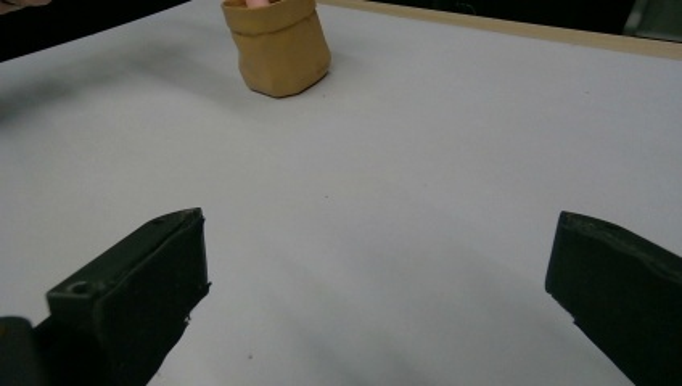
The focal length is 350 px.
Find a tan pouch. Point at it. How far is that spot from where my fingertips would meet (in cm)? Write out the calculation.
Where the fingertips would meet: at (368, 213), depth ≈ 11.2 cm
Tan pouch: at (285, 57), depth ≈ 29.2 cm
Forward = object depth - fingertip depth = 29.2 - 11.2 = 18.0 cm
Right of the fingertips ≈ -5.5 cm
Down from the fingertips ≈ -12.0 cm
Straight-line distance = √(forward² + right² + down²) = √(18.0² + (-5.5)² + (-12.0)²) = 22.3 cm
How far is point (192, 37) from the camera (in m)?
0.474
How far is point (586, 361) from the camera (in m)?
0.130
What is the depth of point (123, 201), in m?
0.238
